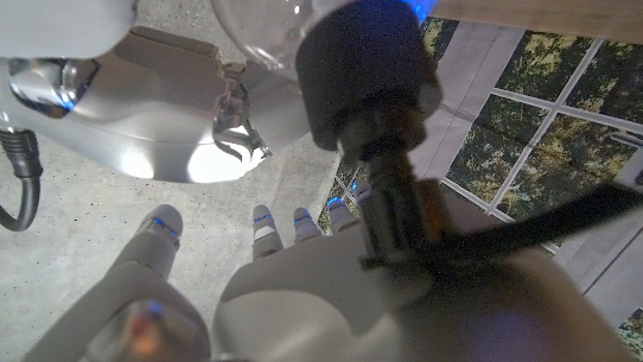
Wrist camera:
1. By how much does the camera's distance to the spot at (103, 211) exceed its distance to the spot at (479, 19)?
Options: 12 in | 7 in
7 in
2. Identify whichever of the spot at (501, 86) and the spot at (615, 12) lies farther from the camera.
Options: the spot at (501, 86) | the spot at (615, 12)
the spot at (501, 86)
3. Tell me the distance from the viewpoint to the spot at (121, 241).
Options: 94 in | 30 in | 17 in | 53 in
30 in
4. Give me the range from the camera to the spot at (94, 166).
Options: 42 in | 25 in | 8 in | 14 in
25 in
5. How far is the spot at (501, 86) located from the spot at (121, 241)?
Options: 183 in | 87 in | 41 in
41 in
